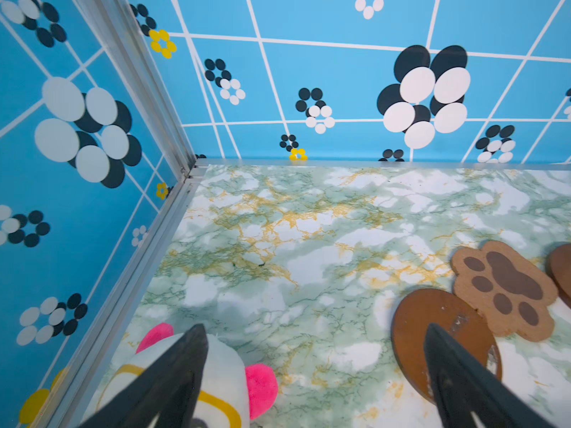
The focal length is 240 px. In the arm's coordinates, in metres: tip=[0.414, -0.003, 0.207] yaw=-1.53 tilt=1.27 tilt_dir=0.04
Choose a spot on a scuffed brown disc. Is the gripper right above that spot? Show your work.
Scuffed brown disc: at (431, 305)
Where the gripper would land: (314, 413)
Offset right in the picture ≈ 0.142 m
Offset up in the picture ≈ 0.090 m
Picture right, in the arm's axes = (cos(yaw), sin(yaw)) = (cos(-1.53), sin(-1.53)) = (0.041, -0.999)
Picture up, in the arm's axes = (-sin(yaw), cos(yaw)) = (0.999, 0.041)
Move = offset right × picture right + offset up × picture up = 0.142 × (0.041, -0.999) + 0.090 × (0.999, 0.041) = (0.096, -0.138) m
Target = tip + move = (0.414, -0.003) + (0.096, -0.138) = (0.510, -0.141) m
Length of the move = √(0.096² + (-0.138)²) = 0.168 m
Lined up (within 0.02 m)? 0.168 ≥ 0.02, so no
